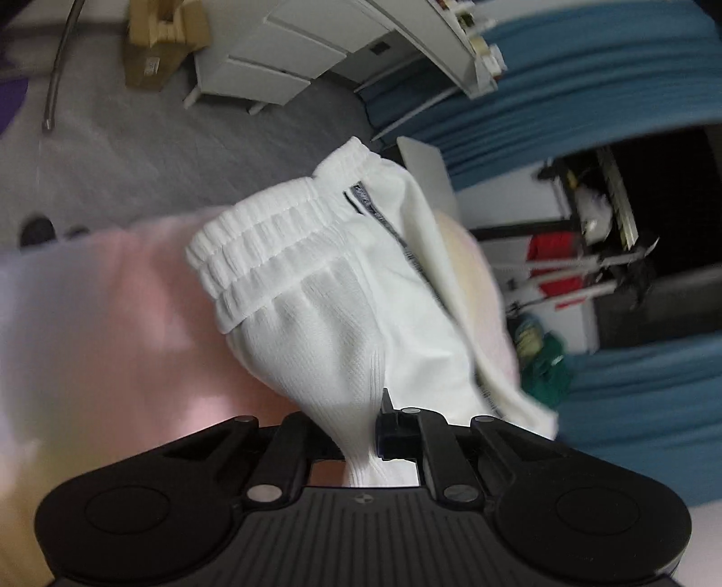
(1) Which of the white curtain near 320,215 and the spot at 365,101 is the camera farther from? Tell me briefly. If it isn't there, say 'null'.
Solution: null
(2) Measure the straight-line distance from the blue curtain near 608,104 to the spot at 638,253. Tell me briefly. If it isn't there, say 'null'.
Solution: My estimate is 104 cm.
